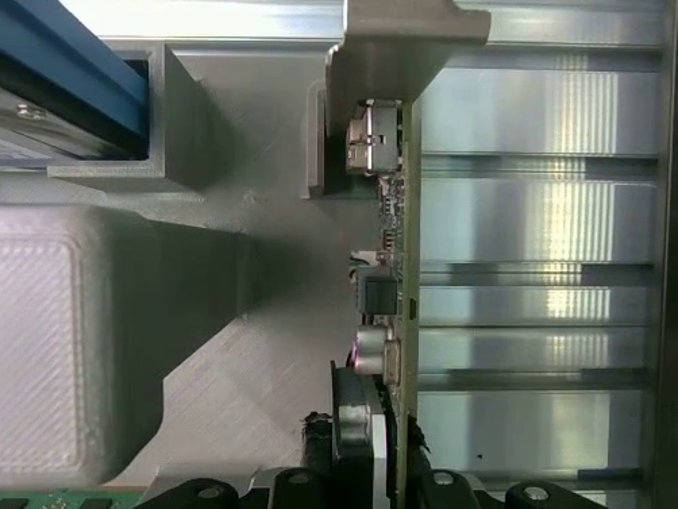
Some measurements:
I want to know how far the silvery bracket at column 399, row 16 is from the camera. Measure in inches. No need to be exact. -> 3 inches
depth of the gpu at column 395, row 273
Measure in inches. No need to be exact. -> 5 inches
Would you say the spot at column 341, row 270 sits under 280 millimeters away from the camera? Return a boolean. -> true
